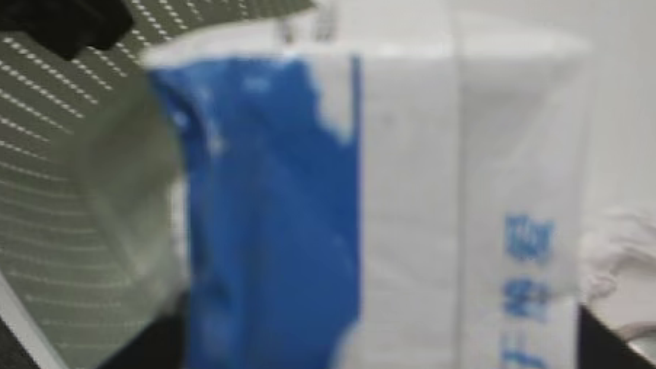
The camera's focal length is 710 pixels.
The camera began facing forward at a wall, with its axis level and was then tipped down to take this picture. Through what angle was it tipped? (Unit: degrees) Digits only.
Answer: 70
